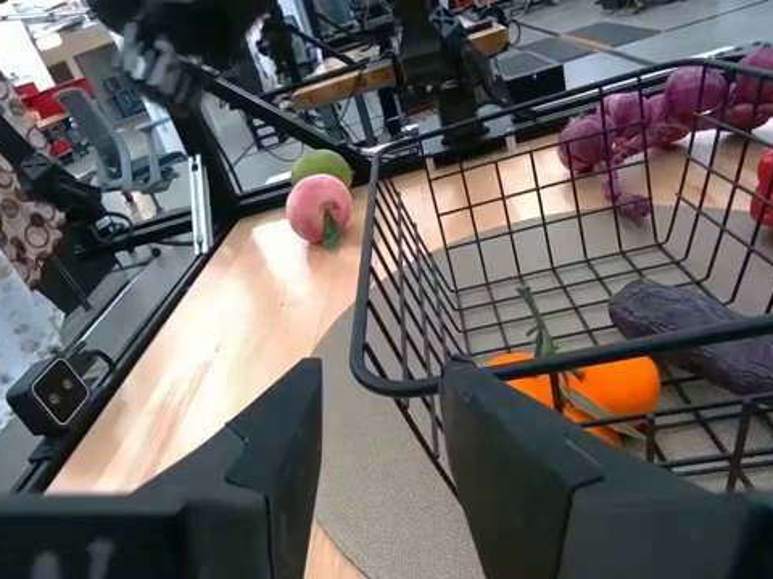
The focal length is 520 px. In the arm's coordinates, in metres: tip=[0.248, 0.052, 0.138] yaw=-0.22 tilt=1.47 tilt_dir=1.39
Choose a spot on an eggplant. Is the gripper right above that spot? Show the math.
Eggplant: at (759, 364)
Where the gripper would land: below the picture
Offset right in the picture ≈ 0.144 m
Offset up in the picture ≈ 0.098 m
Picture right, in the arm's axes = (cos(yaw), sin(yaw)) = (cos(-0.22), sin(-0.22)) = (0.976, -0.218)
Picture up, in the arm's axes = (-sin(yaw), cos(yaw)) = (0.218, 0.976)
Move = offset right × picture right + offset up × picture up = 0.144 × (0.976, -0.218) + 0.098 × (0.218, 0.976) = (0.162, 0.064) m
Goal = tip + move = (0.248, 0.052) + (0.162, 0.064) = (0.410, 0.116) m
Length of the move = √(0.162² + 0.064²) = 0.174 m
Lined up (within 0.02 m)? 0.174 ≥ 0.02, so no
